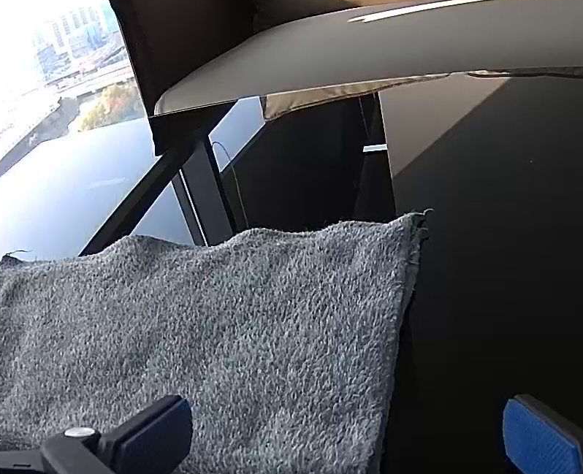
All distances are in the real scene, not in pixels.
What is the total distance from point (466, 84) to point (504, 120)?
9.1cm

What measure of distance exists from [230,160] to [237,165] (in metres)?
0.01

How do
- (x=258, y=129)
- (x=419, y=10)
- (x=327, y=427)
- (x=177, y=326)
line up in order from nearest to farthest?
1. (x=327, y=427)
2. (x=177, y=326)
3. (x=258, y=129)
4. (x=419, y=10)

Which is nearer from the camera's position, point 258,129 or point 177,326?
point 177,326

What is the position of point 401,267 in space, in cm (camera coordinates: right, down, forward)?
(4.9, 1.3, 23.8)

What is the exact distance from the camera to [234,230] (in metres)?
0.32

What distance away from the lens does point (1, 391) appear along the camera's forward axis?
0.763 feet

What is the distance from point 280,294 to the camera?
0.24m

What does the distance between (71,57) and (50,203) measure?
5.521 feet

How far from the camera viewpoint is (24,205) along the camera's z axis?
1.493ft

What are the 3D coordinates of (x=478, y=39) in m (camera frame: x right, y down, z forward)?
(0.272, -0.302, 0.745)

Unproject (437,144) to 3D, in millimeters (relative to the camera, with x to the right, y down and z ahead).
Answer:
(97, -63, 353)

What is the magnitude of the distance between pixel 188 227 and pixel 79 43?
1.90 metres

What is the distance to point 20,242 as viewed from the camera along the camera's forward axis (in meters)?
0.39

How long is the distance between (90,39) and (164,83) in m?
1.34

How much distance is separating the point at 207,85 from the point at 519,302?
2.326ft

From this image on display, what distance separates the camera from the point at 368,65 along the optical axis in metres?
0.75

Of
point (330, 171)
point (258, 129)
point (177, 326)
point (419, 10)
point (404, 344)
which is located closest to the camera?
point (404, 344)

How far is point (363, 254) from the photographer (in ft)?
0.83

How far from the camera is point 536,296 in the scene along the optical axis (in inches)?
8.39

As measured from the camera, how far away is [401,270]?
9.31 inches

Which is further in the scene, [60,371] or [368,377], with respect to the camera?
[60,371]
